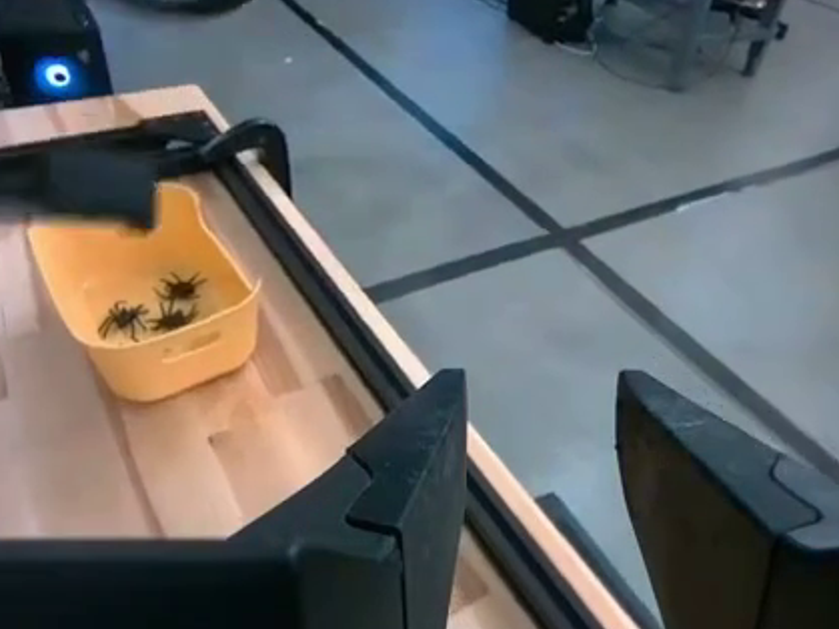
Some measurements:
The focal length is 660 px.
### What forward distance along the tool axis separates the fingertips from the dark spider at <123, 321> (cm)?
about 29.8 cm

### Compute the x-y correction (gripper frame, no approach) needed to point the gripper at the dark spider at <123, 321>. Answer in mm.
256 mm to the left, then 111 mm down

